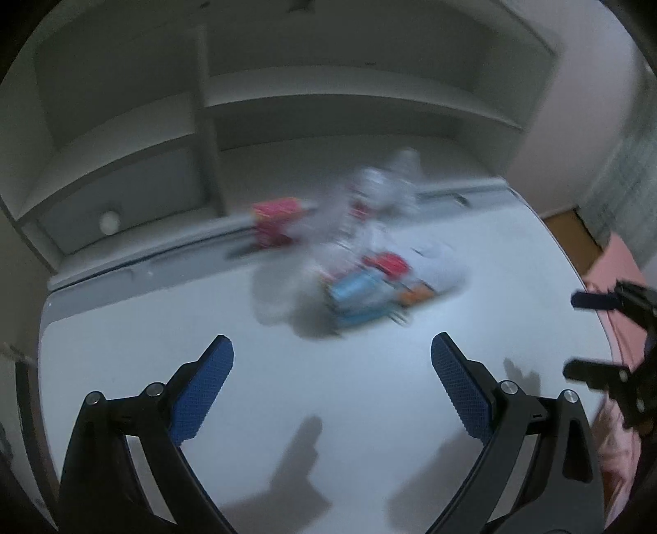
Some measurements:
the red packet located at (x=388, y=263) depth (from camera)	20.6 cm.
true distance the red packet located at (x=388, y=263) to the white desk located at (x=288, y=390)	12.9 cm.
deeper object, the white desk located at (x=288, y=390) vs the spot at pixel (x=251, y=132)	The spot at pixel (x=251, y=132).
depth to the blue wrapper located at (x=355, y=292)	18.5 cm.
